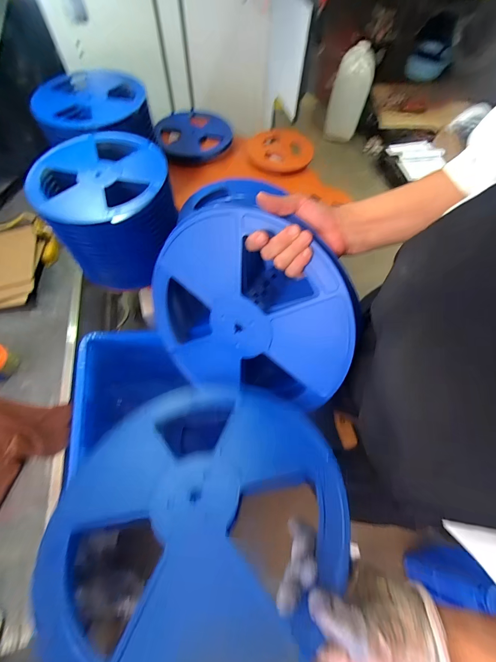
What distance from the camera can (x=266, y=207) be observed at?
34.6 cm

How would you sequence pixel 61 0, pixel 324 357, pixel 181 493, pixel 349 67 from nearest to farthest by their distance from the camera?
pixel 181 493
pixel 324 357
pixel 61 0
pixel 349 67

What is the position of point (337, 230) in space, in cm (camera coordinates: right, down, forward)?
(10.9, -12.3, 35.8)

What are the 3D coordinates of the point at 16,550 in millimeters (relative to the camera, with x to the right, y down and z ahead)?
(-515, 487, 650)

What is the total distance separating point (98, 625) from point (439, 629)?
3.259ft

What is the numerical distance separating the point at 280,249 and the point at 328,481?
0.275 meters

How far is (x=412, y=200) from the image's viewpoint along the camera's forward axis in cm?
34.0

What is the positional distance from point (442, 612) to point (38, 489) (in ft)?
2.699

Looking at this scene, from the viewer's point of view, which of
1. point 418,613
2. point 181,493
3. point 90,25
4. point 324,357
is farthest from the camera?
point 90,25

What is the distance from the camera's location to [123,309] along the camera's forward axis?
4.718 feet

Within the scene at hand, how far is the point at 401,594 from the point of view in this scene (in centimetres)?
27.1

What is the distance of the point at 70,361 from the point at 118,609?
74.9 cm

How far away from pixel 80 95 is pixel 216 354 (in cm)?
102.5

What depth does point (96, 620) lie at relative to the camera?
0.822 meters

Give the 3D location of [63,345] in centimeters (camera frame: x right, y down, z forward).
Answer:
(-57.7, 4.6, 91.3)

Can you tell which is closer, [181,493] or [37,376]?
[181,493]

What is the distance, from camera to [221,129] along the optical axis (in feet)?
4.020

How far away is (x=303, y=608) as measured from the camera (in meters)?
0.246

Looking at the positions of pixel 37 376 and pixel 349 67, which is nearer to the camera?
pixel 37 376

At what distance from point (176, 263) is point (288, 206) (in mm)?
180

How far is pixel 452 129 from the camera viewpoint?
184.1 cm

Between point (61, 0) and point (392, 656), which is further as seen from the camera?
point (61, 0)

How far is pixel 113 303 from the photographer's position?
1388 millimetres
